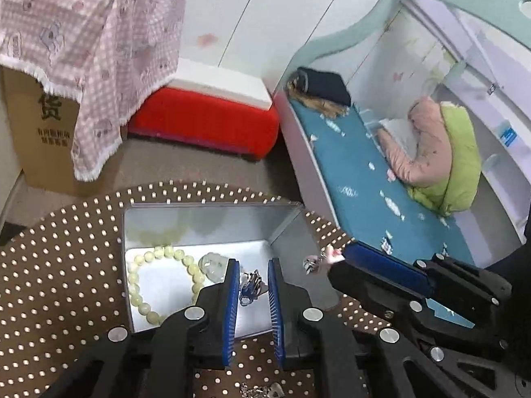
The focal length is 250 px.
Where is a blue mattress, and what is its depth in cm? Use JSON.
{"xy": [356, 183], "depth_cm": 99.2}
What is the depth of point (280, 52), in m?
1.257
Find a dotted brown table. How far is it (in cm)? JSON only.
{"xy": [52, 297], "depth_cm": 14.0}
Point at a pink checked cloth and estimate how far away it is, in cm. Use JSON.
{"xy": [92, 46], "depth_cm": 43.2}
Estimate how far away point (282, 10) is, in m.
1.041
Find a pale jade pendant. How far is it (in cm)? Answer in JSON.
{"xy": [212, 266], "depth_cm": 21.1}
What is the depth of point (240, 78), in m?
1.258
